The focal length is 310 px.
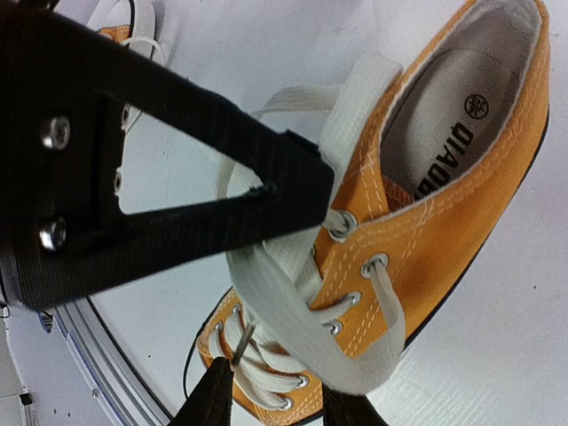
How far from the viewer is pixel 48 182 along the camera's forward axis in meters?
0.049

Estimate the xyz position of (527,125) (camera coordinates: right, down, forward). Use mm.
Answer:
(78, -28, 71)

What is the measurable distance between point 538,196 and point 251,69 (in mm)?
188

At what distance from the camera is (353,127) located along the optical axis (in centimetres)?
7.4

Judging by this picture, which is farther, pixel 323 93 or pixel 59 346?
pixel 59 346

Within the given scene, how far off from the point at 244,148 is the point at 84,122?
35 mm

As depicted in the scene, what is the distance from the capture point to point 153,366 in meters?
0.231

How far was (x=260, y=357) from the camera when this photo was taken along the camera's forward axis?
4.66 inches

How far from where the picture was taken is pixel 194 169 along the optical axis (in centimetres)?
21.4

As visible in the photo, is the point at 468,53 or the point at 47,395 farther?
the point at 47,395

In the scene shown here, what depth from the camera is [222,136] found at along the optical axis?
61mm

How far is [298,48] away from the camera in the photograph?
6.97 inches

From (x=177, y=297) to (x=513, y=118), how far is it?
22.7 cm

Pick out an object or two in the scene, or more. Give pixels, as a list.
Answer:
- broad white lace band (302, 328)

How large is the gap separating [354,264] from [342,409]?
0.044m

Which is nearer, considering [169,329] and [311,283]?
[311,283]

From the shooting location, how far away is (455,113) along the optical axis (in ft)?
0.372

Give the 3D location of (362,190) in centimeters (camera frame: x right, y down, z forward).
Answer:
(2.5, -0.7, 8.8)
